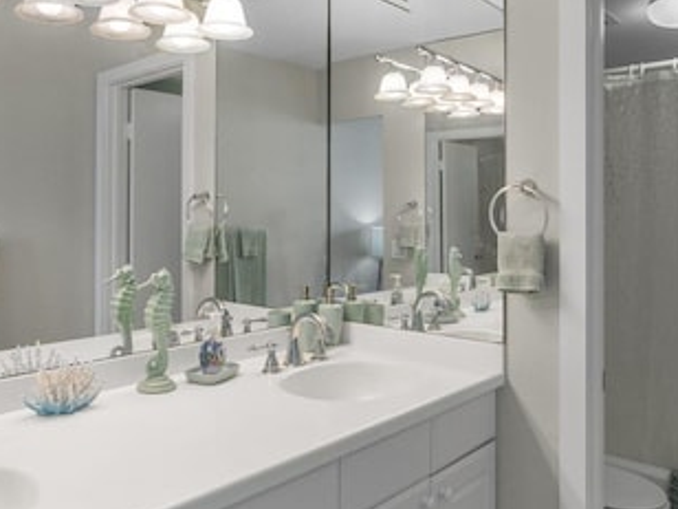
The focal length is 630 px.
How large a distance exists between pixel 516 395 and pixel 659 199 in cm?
150

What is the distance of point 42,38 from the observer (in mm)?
1437

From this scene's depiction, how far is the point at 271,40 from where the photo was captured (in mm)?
2112

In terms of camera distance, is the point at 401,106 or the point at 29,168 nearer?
the point at 29,168

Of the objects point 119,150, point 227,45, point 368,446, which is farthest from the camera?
point 227,45

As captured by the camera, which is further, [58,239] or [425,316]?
[425,316]

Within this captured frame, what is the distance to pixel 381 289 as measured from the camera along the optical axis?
219cm

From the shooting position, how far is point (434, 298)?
208 centimetres

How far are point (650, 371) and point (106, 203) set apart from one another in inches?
94.3

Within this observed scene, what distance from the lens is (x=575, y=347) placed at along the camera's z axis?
1.67 metres

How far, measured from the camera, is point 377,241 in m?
2.19

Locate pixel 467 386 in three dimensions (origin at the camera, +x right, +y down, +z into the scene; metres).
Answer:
(0.33, 0.33, 1.69)

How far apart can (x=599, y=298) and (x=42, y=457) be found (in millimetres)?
1348

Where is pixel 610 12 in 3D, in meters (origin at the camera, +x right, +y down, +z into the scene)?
(1.20, -1.08, 2.78)

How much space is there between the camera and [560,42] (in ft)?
5.37

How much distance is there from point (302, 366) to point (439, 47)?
1.09 m

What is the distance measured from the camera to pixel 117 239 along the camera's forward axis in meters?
1.66

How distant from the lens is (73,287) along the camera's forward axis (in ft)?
5.11

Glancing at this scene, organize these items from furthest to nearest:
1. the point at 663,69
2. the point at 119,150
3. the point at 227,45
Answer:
the point at 663,69
the point at 227,45
the point at 119,150

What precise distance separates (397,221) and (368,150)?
27 cm

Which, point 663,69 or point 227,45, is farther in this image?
point 663,69

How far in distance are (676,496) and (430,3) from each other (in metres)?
2.12

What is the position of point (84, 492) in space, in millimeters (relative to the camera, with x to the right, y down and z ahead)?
(-410, 377, 1023)
